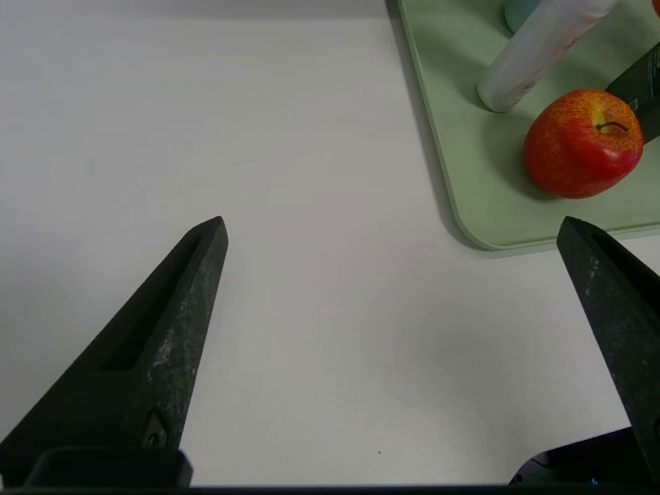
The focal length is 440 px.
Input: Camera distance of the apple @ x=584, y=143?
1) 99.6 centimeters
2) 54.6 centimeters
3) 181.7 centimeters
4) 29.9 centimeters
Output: 4)
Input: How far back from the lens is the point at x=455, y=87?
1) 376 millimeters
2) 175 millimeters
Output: 1)
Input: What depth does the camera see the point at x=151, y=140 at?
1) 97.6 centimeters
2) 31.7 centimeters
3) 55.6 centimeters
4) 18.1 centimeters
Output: 2)
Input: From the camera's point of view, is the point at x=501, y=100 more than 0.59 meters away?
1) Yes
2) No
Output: 2)
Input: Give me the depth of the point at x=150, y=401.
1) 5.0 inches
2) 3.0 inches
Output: 2)
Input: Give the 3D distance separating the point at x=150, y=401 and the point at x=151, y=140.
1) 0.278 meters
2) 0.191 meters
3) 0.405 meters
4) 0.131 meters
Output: 1)
